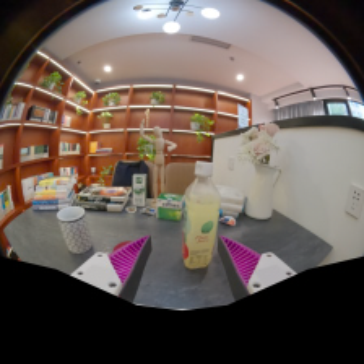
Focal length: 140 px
breadth of the bottle near <200, 218> ... 0.060 m
the packages near <101, 197> distance from lens ... 0.521 m
closer to camera (the small green box near <169, 207> vs the bottle near <200, 218>) ... the bottle
